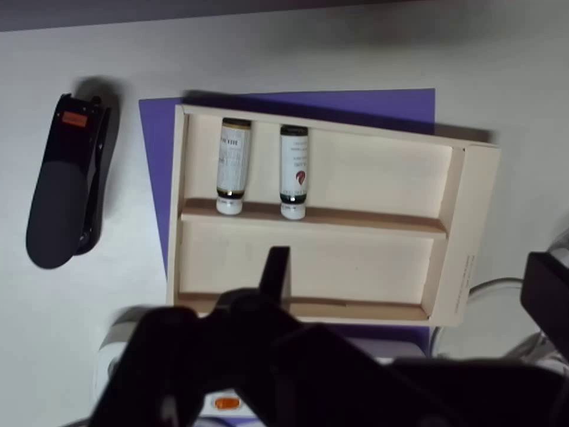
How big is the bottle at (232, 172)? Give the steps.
Physical size: about 8.5 cm
Edges: (229, 214), (237, 119)
Size in the image = sqrt((237 - 229)^2 + (214 - 119)^2) = 95 px
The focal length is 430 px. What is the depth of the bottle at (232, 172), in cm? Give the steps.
Distance = focal length * physical size / size in the image = 430 * 8.5 / 95 = 38.5 cm
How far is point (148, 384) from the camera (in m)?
0.09
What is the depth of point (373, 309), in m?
0.46
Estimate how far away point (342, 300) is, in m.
0.46
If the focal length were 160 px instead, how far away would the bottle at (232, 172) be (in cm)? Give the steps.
Distance = focal length * physical size / size in the image = 160 * 8.5 / 95 = 14.3 cm
